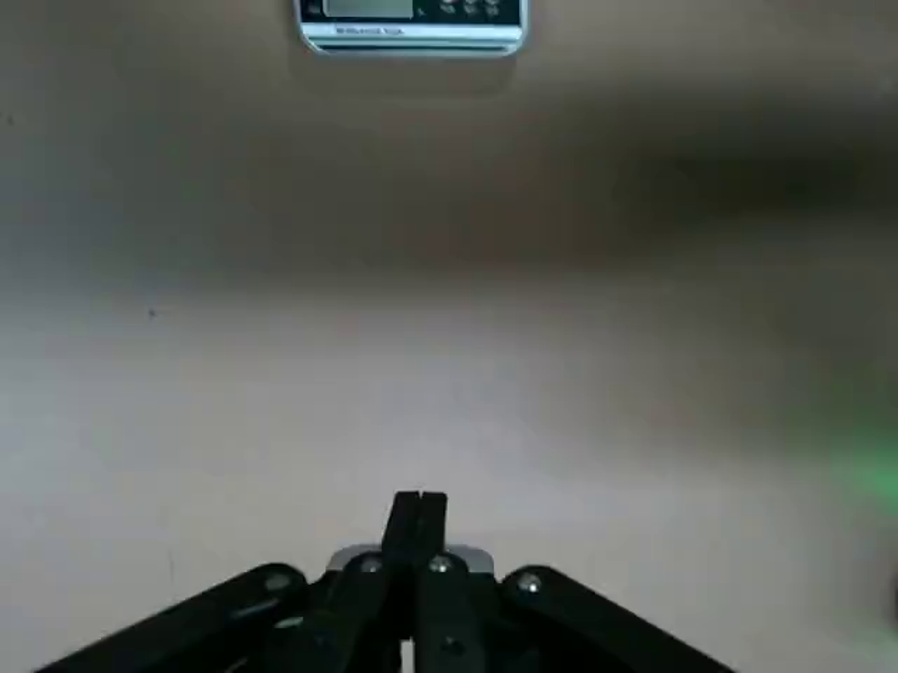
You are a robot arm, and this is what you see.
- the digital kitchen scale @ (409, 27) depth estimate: 34.5 centimeters
